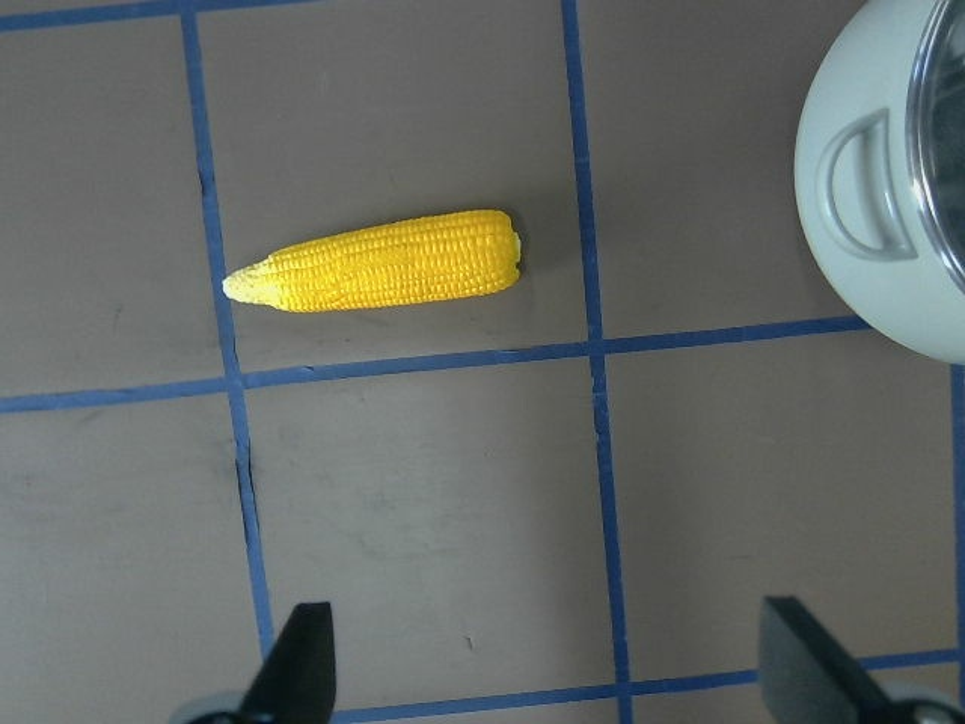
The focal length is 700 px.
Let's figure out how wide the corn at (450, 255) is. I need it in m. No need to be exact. 0.05 m
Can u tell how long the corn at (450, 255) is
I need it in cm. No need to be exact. 18 cm
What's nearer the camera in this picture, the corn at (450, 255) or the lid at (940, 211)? The lid
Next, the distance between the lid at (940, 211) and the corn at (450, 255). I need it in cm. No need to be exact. 25 cm
